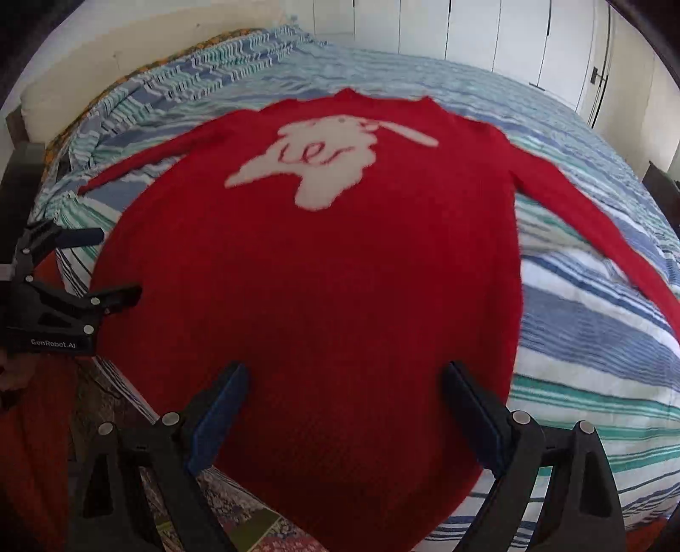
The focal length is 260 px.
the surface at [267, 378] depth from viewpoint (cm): 10.8
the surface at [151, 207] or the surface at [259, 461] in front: surface at [259, 461]
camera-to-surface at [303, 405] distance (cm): 10.1
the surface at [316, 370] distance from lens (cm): 10.8
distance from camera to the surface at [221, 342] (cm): 11.8
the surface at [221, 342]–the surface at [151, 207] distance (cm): 18.0
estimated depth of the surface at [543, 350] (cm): 10.6
